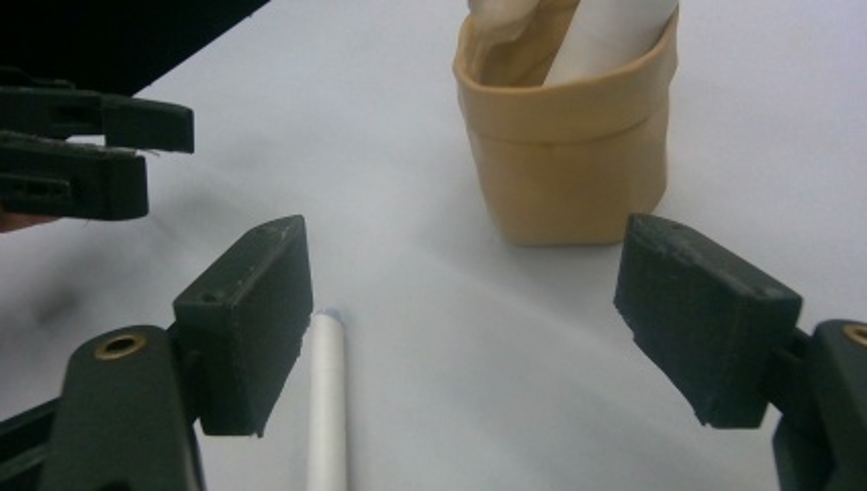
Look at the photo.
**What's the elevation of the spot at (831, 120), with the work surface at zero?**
0.0 cm

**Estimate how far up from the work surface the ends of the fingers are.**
5.6 cm

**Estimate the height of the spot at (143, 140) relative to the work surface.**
5.3 cm

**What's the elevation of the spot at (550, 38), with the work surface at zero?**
5.5 cm

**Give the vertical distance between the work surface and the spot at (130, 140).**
5.5 cm

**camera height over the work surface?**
14.6 cm

